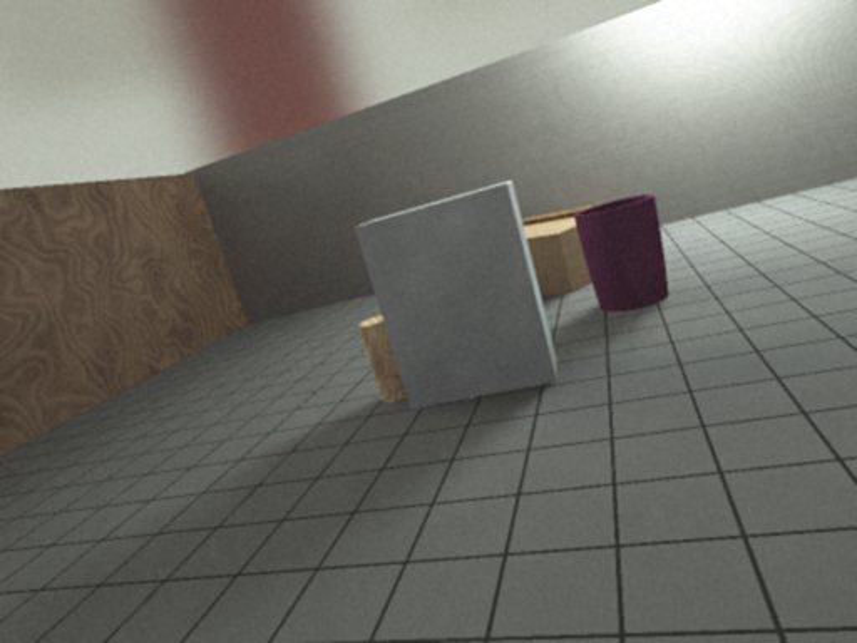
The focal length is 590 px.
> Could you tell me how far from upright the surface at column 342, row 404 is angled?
90 degrees.
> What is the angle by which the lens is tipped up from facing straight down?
78 degrees.
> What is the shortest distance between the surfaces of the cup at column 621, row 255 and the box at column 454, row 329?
107 millimetres.
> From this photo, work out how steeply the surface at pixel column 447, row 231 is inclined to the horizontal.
90 degrees.
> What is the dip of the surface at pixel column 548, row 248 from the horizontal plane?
90 degrees.
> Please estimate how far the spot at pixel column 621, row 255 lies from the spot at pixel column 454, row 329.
186 millimetres.
